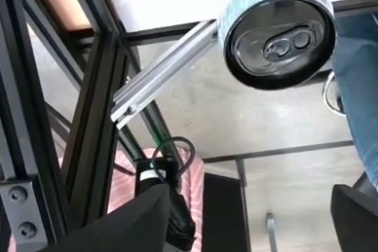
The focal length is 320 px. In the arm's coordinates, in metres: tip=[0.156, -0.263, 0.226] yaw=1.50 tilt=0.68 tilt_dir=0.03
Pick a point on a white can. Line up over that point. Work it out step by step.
White can: at (279, 24)
Spot straight below the gripper: (225, 37)
Error right in the image ≈ 0.026 m
Error up in the image ≈ 0.005 m
Image right, in the arm's axes = (cos(yaw), sin(yaw)) = (cos(1.50), sin(1.50)) = (0.071, 0.997)
Image up, in the arm's axes = (-sin(yaw), cos(yaw)) = (-0.997, 0.071)
Move = error right * image right + error up * image up = 0.026 * (0.071, 0.997) + 0.005 * (-0.997, 0.071) = (-0.003, 0.026) m
New position = tip + move = (0.156, -0.263) + (-0.003, 0.026) = (0.153, -0.237) m
Distance to move = sqrt((-0.003)^2 + 0.026^2) = 0.026 m
Lined up to begin with (within 0.02 m)? 0.026 >= 0.02, so no
